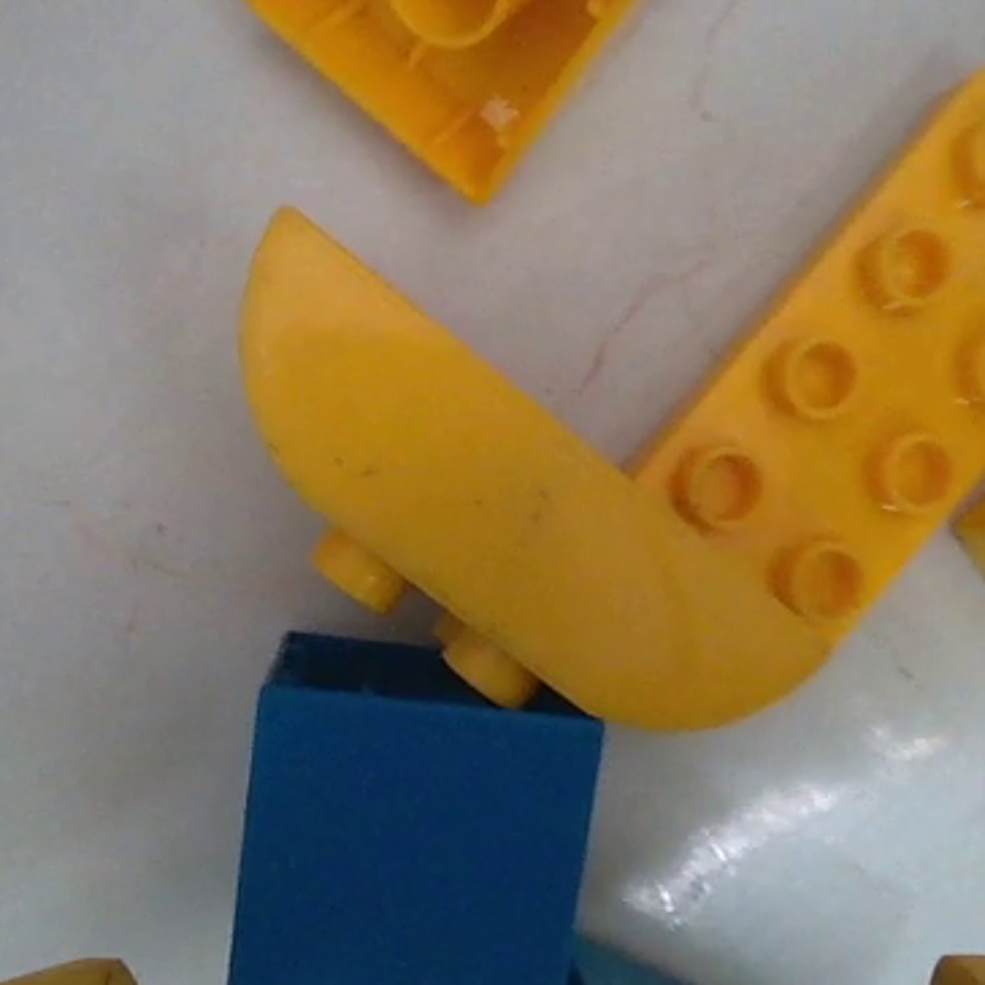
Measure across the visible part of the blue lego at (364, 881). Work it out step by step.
Real size ≈ 3.1 cm
Edges: (238, 866), (574, 907)
Size in the image = √((574 − 238)² + (907 − 866)²) = 338 px
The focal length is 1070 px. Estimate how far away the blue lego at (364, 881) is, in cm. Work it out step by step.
Depth = focal length × real size ÷ size in the image = 1070 × 3.1 ÷ 338 = 9.8 cm
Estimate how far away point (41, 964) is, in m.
0.125
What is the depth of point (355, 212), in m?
0.118
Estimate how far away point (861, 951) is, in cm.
14.1
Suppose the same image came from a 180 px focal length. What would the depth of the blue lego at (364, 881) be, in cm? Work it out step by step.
Depth = focal length × real size ÷ size in the image = 180 × 3.1 ÷ 338 = 1.7 cm
